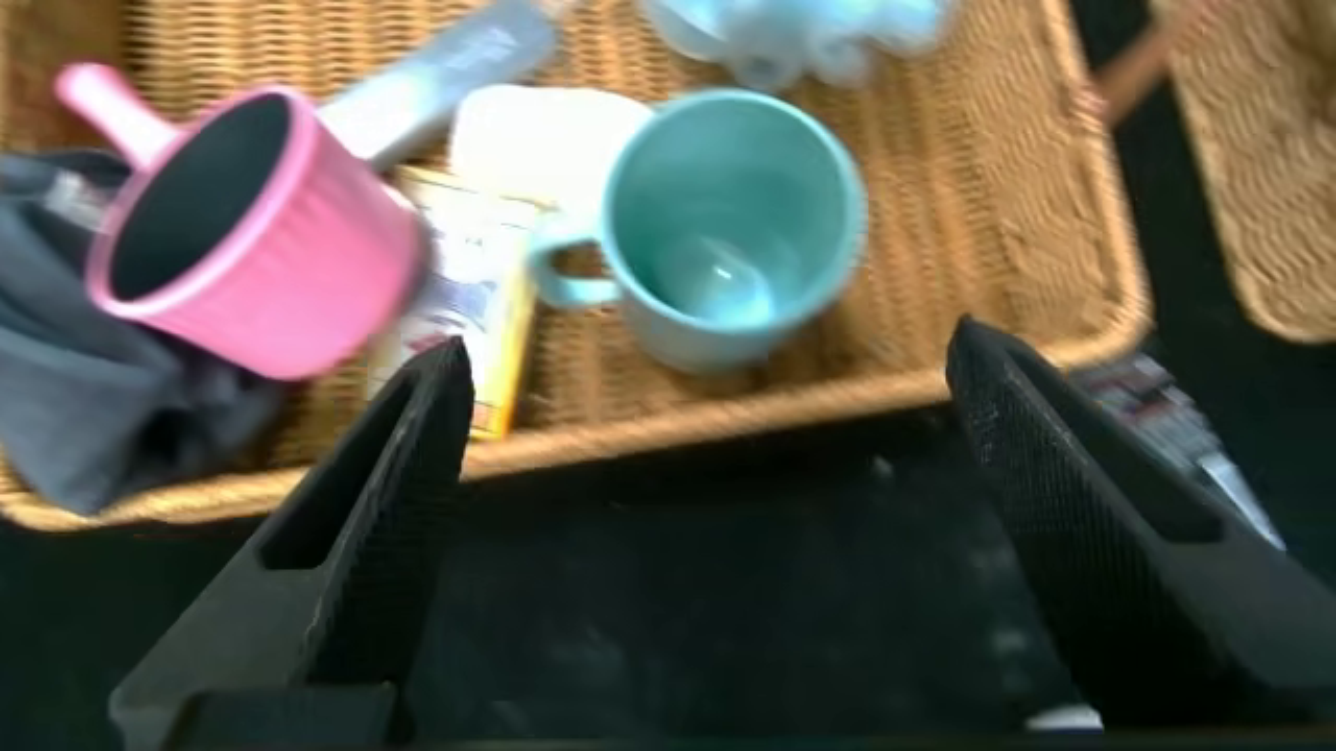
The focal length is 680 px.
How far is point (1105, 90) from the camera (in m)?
0.254
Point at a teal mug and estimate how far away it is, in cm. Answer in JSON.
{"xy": [725, 232], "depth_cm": 27.4}
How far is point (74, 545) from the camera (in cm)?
26.9
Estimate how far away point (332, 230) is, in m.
0.201
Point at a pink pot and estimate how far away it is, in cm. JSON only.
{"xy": [257, 253], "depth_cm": 18.5}
